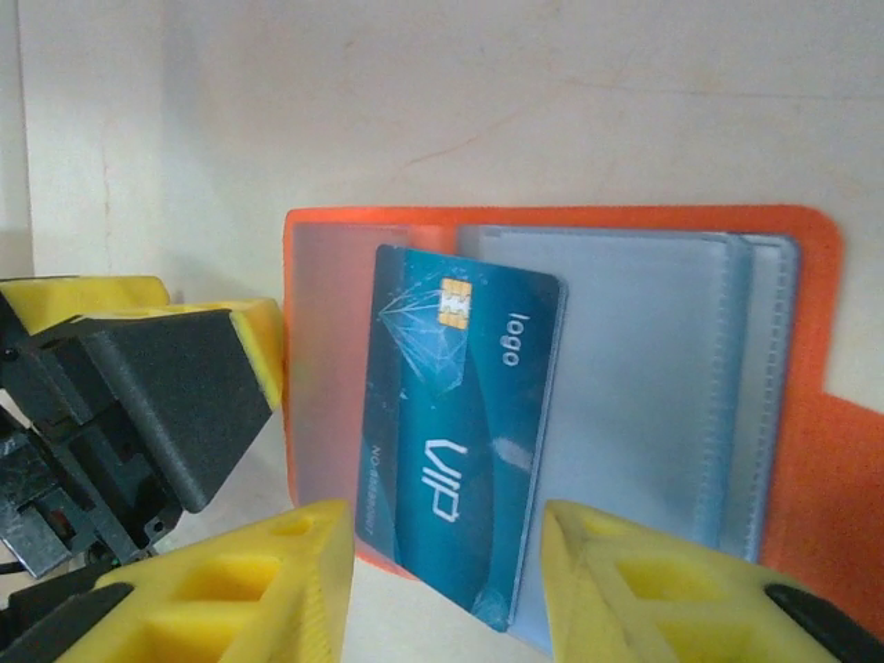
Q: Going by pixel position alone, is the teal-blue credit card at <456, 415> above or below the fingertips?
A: Above.
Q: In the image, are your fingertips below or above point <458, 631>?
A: Above.
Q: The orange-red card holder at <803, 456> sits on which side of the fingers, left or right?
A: Right.
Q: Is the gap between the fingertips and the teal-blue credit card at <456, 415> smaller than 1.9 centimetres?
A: Nope.
